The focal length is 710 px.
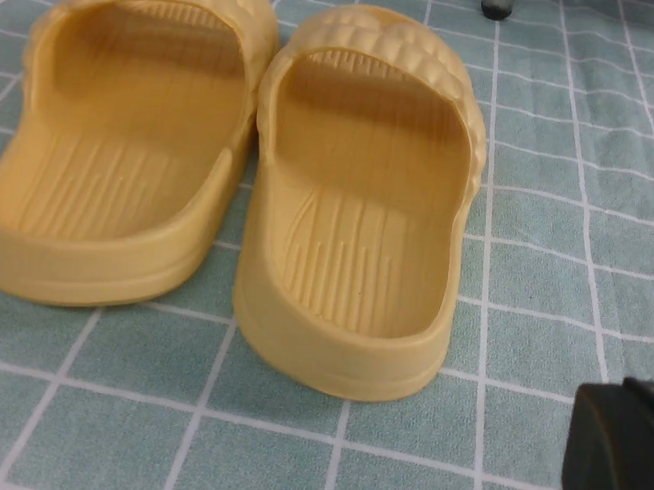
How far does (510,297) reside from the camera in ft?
0.968

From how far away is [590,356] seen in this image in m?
0.277

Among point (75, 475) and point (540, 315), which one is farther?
point (540, 315)

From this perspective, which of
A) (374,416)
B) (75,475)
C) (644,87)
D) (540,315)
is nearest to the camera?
(75,475)

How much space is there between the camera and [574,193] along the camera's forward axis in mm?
354

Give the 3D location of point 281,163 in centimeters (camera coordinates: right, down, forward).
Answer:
(-2.0, -3.5, 30.6)

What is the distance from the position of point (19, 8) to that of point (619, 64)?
1.209 feet

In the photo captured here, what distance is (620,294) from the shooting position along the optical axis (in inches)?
12.03

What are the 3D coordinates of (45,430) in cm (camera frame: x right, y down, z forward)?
(-8.8, 5.8, 22.2)

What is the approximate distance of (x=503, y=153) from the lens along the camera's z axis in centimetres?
37.1

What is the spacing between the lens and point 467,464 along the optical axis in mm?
234

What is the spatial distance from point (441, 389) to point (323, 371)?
2.06 inches

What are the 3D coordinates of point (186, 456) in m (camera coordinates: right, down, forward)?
(-0.044, 0.067, 0.222)

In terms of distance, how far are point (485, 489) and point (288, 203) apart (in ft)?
0.437

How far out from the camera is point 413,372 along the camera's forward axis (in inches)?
9.28

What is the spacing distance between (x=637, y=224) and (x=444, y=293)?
142mm

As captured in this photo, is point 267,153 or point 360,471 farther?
point 267,153

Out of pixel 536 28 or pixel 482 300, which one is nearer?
pixel 482 300

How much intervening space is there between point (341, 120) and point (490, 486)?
0.192 metres

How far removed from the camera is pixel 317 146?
332 mm

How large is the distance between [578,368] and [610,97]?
22.2cm

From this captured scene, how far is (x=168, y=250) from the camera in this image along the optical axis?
249 millimetres

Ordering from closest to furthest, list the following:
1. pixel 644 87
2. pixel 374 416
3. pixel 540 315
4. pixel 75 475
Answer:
pixel 75 475, pixel 374 416, pixel 540 315, pixel 644 87
